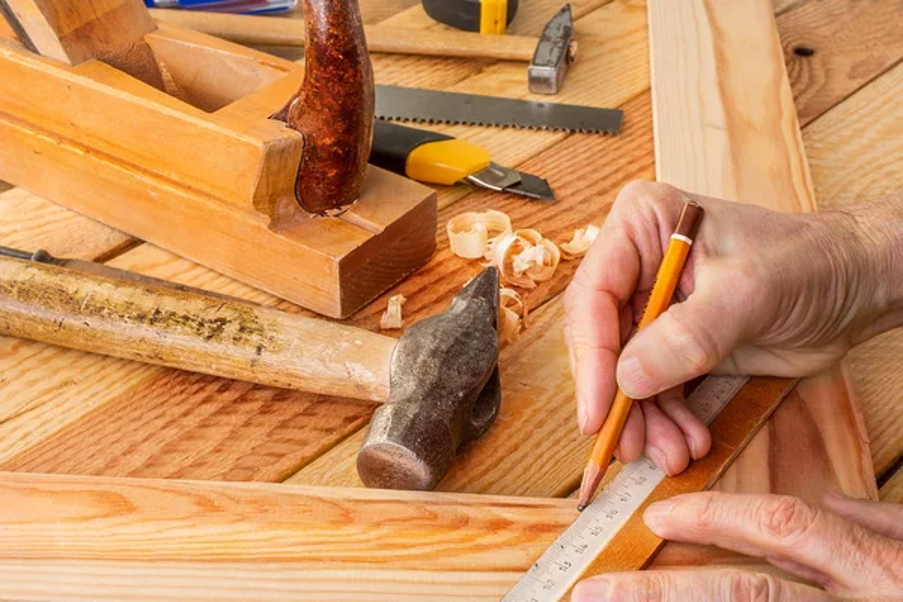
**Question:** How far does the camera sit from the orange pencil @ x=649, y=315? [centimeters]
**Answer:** 64.7 centimeters

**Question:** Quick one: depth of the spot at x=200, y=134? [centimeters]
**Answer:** 71.1 centimeters

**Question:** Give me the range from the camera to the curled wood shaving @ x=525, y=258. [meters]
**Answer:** 0.748 meters

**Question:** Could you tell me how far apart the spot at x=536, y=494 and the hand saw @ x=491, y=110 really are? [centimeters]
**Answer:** 29.0 centimeters

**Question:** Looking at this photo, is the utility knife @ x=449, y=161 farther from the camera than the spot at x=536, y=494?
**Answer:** yes

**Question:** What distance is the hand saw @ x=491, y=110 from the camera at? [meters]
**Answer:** 0.869 meters

